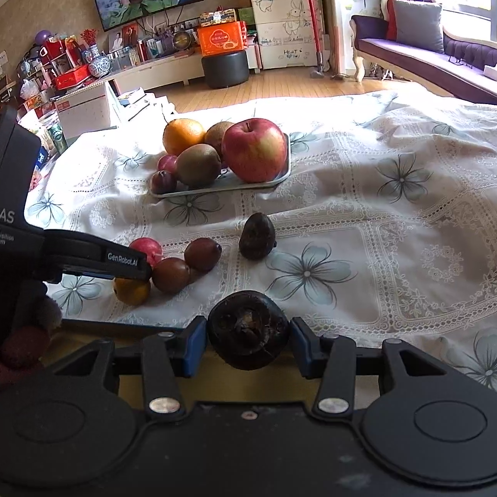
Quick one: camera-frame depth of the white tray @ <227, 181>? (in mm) roughly 352 mm
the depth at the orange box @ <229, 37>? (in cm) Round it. roughly 186 cm
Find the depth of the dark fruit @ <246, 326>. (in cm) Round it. roughly 12 cm
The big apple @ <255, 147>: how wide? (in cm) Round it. roughly 7 cm
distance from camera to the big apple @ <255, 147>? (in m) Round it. roughly 0.29 m
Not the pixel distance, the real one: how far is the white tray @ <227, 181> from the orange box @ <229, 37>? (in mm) roughly 2264 mm
